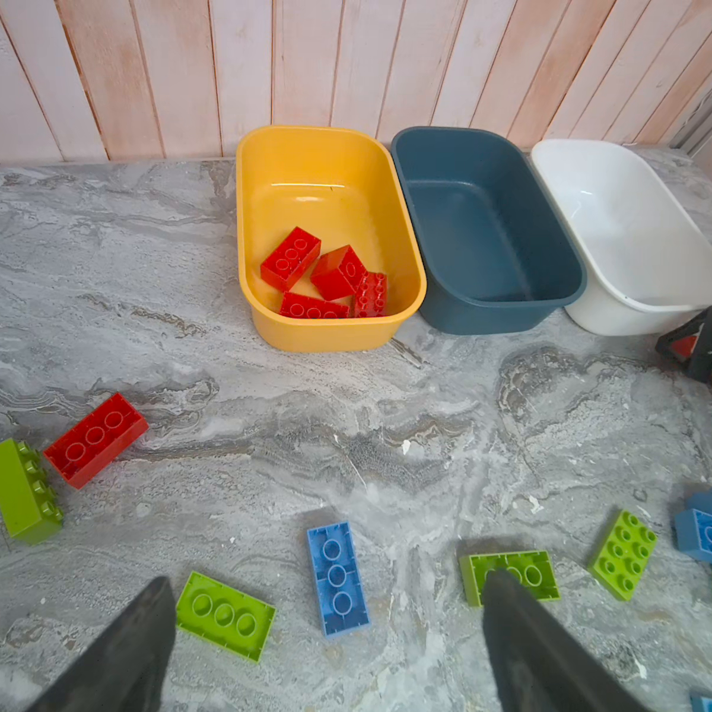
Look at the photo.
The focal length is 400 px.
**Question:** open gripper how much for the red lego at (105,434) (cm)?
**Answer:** approx. 3.8 centimeters

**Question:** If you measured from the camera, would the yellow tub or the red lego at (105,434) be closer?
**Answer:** the red lego

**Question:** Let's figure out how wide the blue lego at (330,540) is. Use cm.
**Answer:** approx. 3.1 centimeters

